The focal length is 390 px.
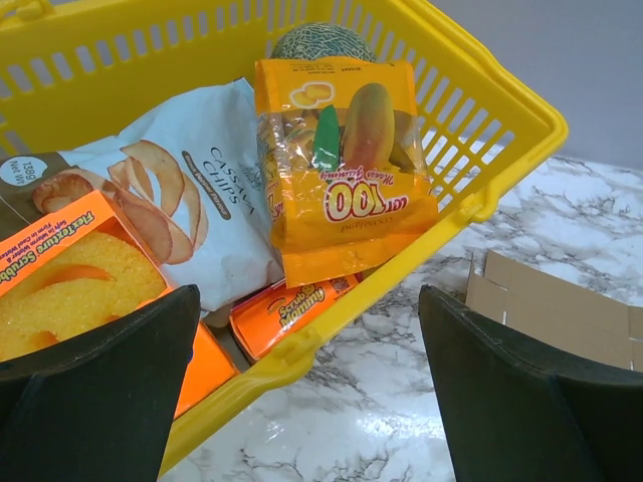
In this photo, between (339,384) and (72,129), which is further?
(339,384)

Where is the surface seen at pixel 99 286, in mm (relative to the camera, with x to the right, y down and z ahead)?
(-126, 23, 219)

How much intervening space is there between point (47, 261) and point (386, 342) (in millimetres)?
349

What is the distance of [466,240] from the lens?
1.804 ft

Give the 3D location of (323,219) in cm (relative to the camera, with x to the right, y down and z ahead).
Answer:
(-0.1, -1.9, 27.7)

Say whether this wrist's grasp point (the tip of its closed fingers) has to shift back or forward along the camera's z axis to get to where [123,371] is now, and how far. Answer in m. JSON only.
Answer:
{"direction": "back", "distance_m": 0.055}

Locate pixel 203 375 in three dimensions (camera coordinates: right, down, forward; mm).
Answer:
(-66, 70, 213)

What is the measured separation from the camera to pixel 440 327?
125 mm

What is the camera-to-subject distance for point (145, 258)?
0.23m

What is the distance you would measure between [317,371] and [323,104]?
0.28m

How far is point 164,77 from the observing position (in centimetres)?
37.7

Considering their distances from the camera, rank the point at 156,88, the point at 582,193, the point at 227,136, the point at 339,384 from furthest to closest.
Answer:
the point at 582,193, the point at 339,384, the point at 156,88, the point at 227,136

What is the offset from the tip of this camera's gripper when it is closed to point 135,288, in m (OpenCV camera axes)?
(-0.103, 0.006, 0.076)

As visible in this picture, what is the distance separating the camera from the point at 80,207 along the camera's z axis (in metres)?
0.22

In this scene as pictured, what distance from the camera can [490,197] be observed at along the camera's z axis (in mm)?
266

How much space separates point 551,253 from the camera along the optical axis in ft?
1.85

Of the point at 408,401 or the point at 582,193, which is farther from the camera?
the point at 582,193

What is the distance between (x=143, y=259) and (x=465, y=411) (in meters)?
0.19

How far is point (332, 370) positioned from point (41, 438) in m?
0.38

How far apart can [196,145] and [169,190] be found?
5.5cm

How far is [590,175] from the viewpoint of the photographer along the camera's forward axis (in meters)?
0.66

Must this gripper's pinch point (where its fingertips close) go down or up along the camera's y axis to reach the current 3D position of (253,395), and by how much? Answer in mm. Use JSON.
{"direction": "down", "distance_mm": 51}

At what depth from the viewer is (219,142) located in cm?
33.4

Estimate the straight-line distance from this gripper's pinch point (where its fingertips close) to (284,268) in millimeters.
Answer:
146

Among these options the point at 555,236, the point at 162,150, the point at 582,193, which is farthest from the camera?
the point at 582,193

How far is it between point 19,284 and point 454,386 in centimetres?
21.8
